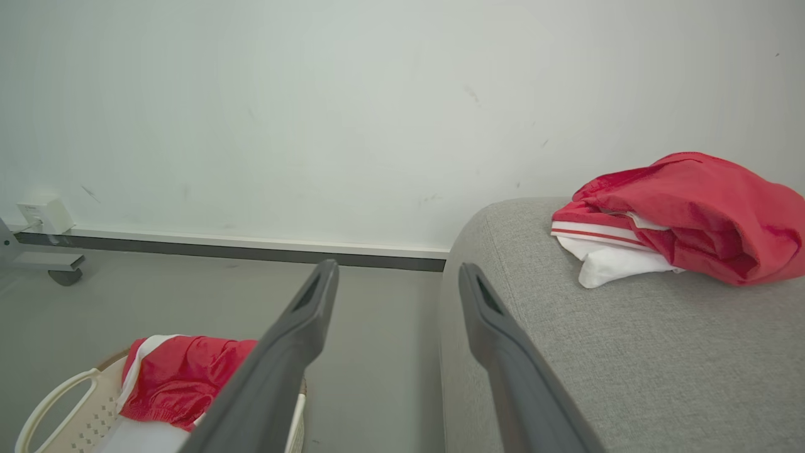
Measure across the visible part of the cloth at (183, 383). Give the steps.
Physical span ≈ 13.2 cm
Edge pixels: (175, 426), (194, 336)
Span in pixels = √((194 − 175)² + (426 − 336)²) = 92 px
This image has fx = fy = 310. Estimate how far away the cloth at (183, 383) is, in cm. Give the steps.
Depth = focal length × physical span ÷ span in pixels = 310 × 13.2 ÷ 92 = 44.5 cm
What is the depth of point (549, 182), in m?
0.657
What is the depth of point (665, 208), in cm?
23.6
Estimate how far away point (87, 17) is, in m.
0.509
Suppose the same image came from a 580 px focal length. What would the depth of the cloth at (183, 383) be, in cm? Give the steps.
Depth = focal length × physical span ÷ span in pixels = 580 × 13.2 ÷ 92 = 83.2 cm
